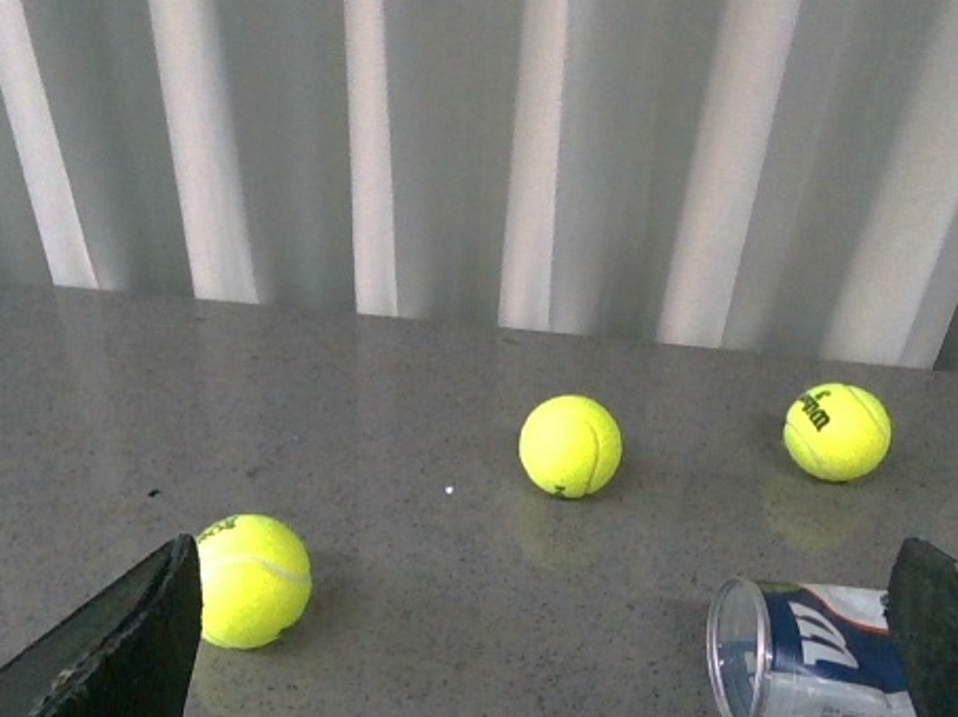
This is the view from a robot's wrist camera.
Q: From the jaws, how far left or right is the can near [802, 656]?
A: Roughly 140 millimeters right for the can near [802, 656].
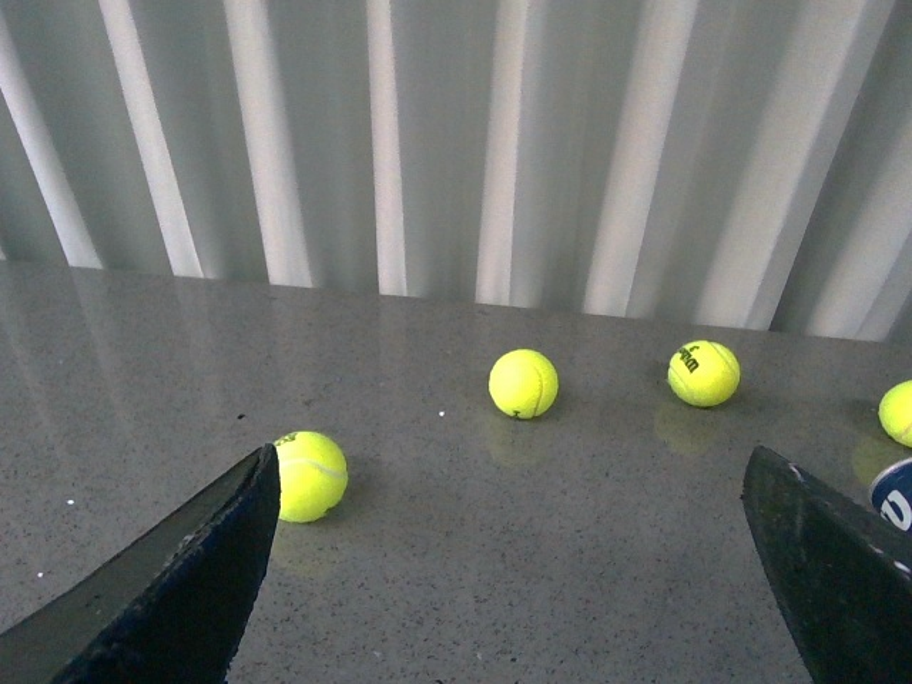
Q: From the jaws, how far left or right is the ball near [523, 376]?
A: Roughly 55 millimeters right for the ball near [523, 376].
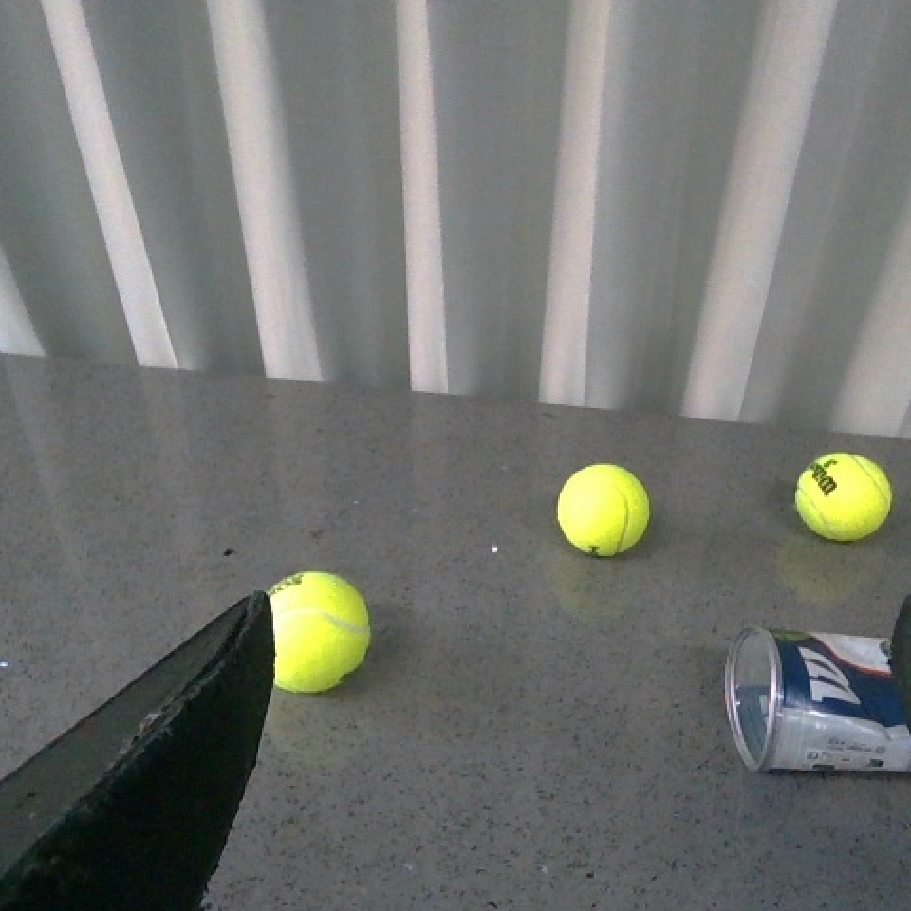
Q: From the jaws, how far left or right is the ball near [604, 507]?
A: Roughly 60 millimeters right for the ball near [604, 507].
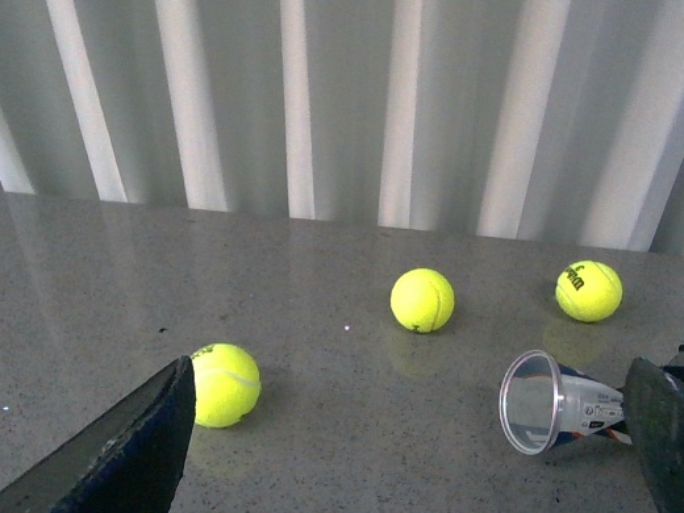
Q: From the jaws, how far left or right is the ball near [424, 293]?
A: Roughly 59 millimeters right for the ball near [424, 293].
